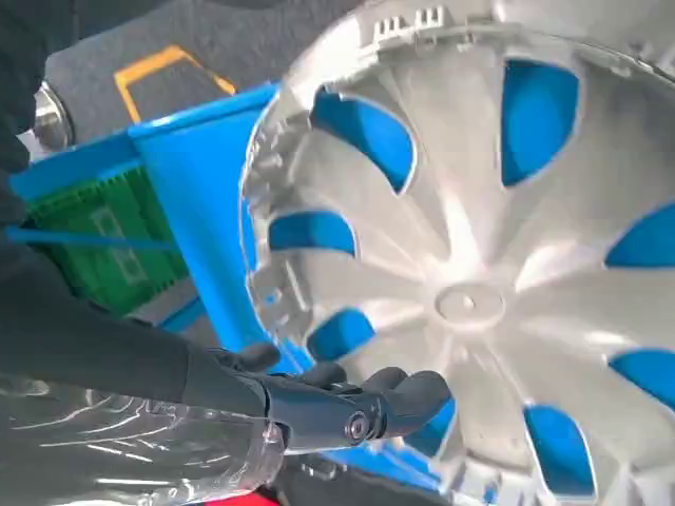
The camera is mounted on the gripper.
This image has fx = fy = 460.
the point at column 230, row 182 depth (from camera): 42.8 cm
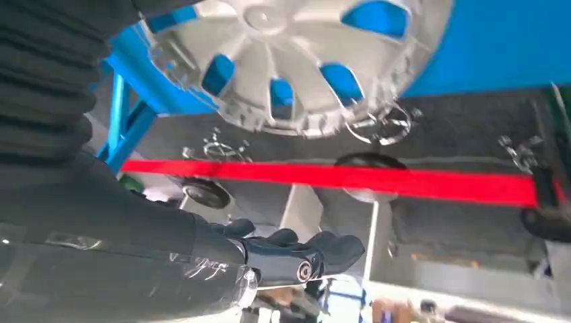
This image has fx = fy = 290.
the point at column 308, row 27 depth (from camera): 34.7 cm
